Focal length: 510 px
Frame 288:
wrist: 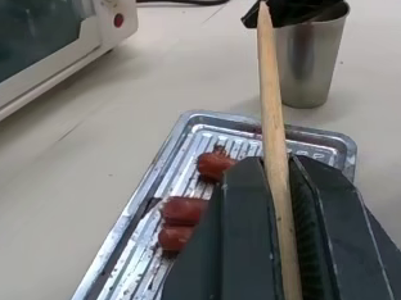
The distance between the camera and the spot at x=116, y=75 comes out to 0.472 metres.
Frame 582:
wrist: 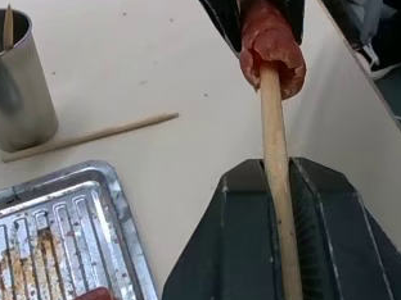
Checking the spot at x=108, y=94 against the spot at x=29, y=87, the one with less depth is the spot at x=29, y=87.
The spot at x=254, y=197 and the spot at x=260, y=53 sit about 0.057 metres from each other.
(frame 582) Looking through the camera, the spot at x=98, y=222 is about 0.304 metres away.
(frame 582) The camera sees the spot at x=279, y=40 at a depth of 0.124 metres.
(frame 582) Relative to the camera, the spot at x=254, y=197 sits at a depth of 0.076 metres.
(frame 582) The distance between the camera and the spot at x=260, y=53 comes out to 0.123 metres.
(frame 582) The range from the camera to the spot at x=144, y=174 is 0.334 metres.
